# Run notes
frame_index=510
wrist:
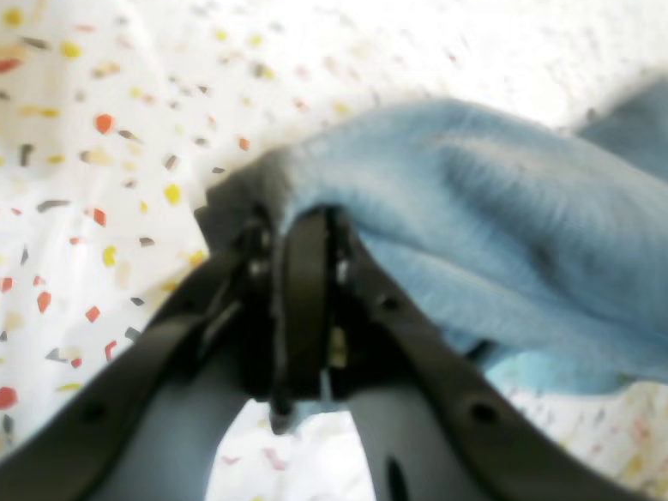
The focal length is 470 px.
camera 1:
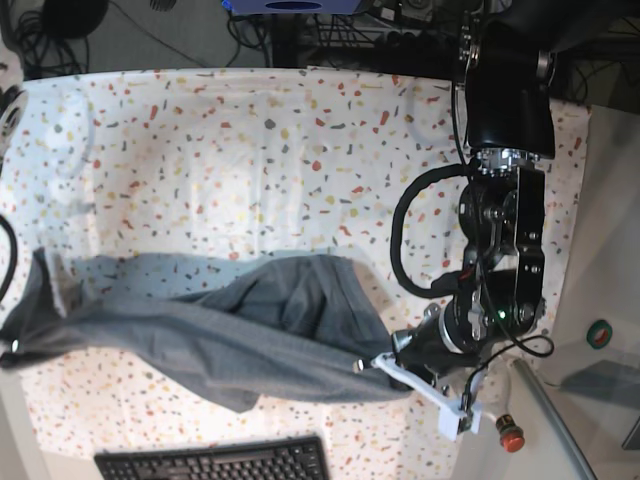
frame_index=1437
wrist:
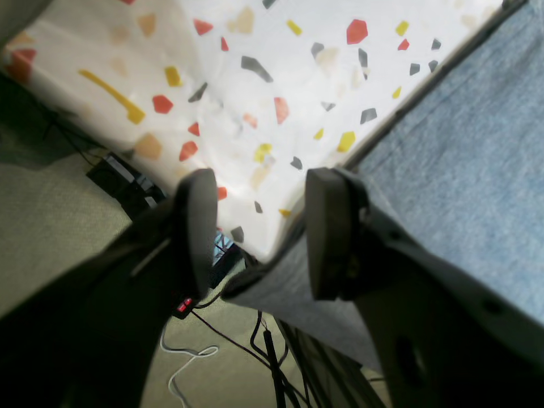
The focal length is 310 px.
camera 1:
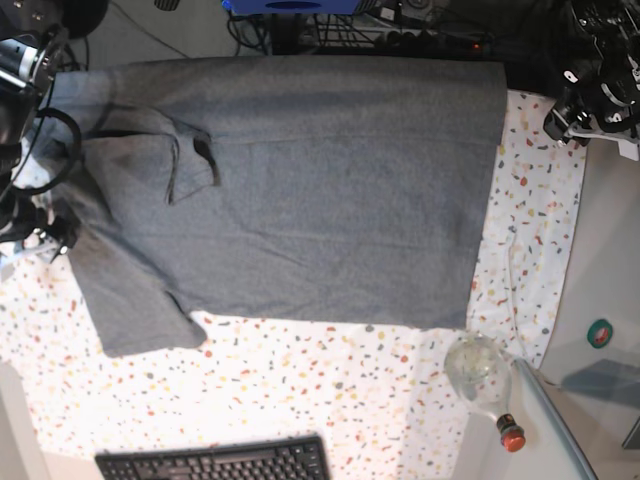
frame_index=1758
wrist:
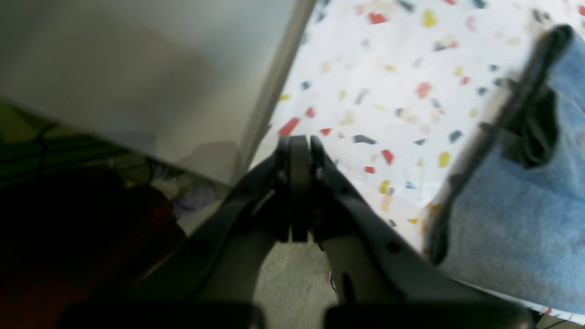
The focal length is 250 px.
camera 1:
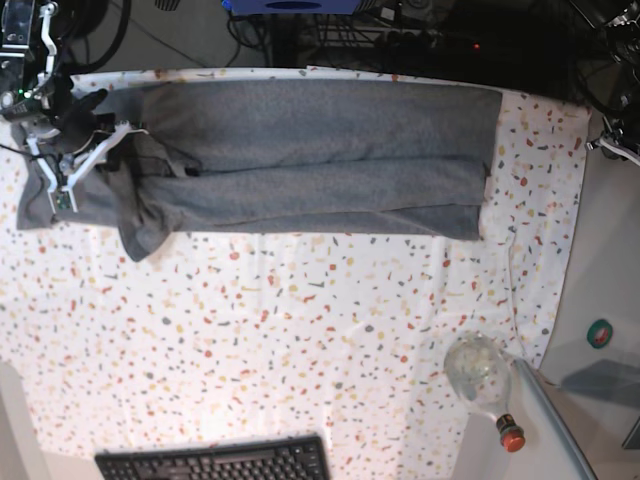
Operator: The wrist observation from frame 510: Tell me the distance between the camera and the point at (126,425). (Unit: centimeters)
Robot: The depth is 5.9 cm.
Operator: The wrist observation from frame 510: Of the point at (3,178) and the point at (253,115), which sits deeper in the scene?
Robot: It would be the point at (253,115).
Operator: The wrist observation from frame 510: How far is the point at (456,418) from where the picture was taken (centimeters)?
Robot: Approximately 6.4 cm.
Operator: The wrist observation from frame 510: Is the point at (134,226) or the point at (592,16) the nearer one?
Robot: Going with the point at (134,226).
